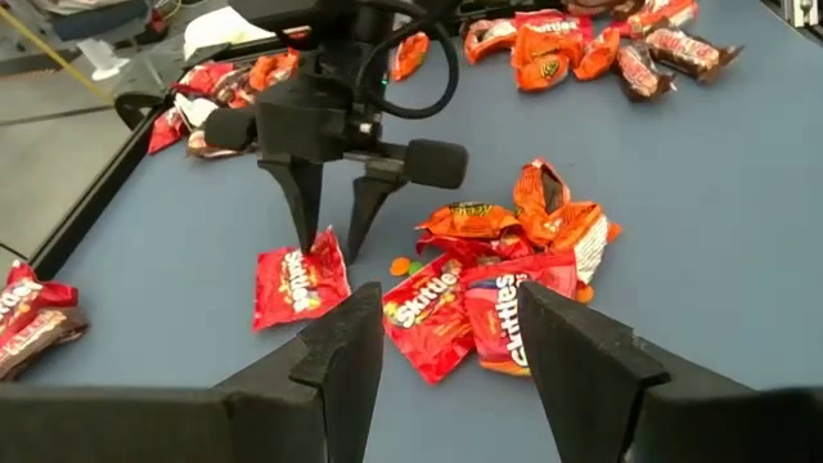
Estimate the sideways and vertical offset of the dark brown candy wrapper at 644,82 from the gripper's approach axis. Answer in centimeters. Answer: right by 19.3 / up by 5.8
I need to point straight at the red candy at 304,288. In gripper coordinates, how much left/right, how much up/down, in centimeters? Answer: left by 9.3 / down by 8.7
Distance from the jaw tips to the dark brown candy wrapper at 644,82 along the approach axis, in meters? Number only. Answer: 0.295
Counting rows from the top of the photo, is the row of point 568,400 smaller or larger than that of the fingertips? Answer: larger
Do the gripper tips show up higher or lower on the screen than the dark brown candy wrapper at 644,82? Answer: lower
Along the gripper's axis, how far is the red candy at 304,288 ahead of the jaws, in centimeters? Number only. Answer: 18.1
